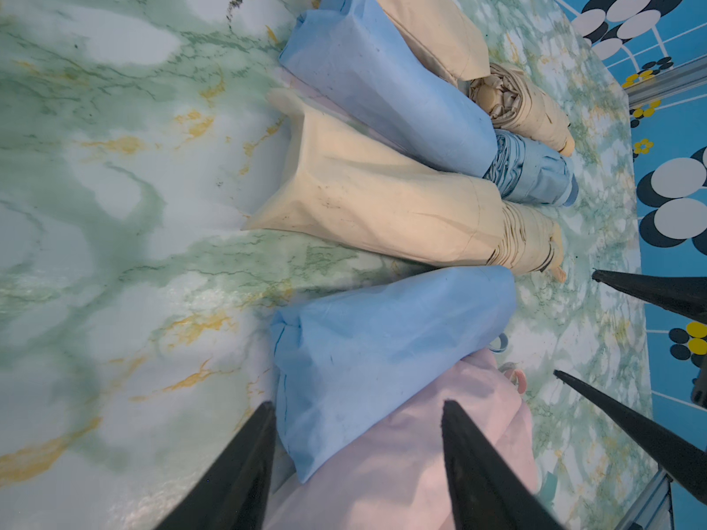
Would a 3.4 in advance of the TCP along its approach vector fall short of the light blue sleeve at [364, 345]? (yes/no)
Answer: no
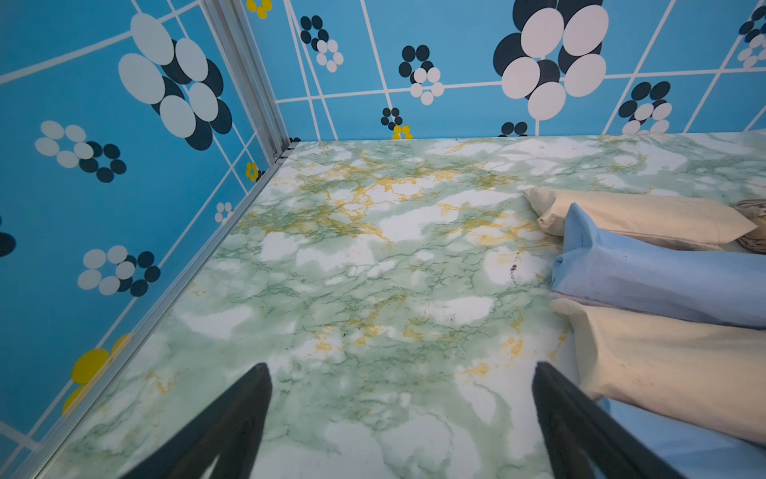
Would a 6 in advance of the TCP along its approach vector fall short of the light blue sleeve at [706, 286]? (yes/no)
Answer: no
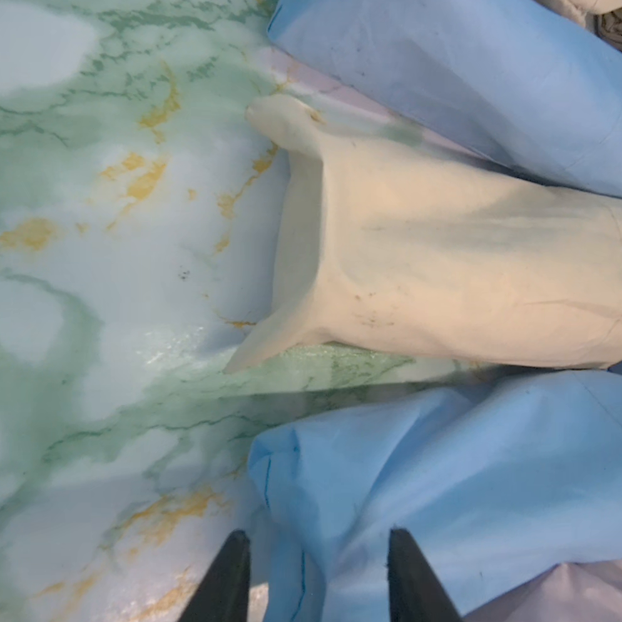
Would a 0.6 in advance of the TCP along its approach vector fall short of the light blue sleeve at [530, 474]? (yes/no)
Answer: yes
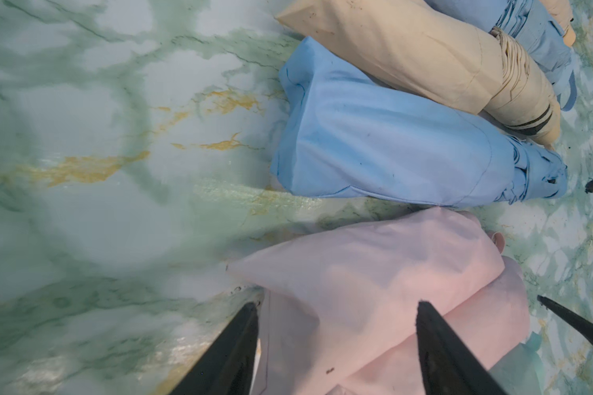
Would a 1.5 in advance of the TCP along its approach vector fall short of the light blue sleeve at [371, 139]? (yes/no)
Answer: yes
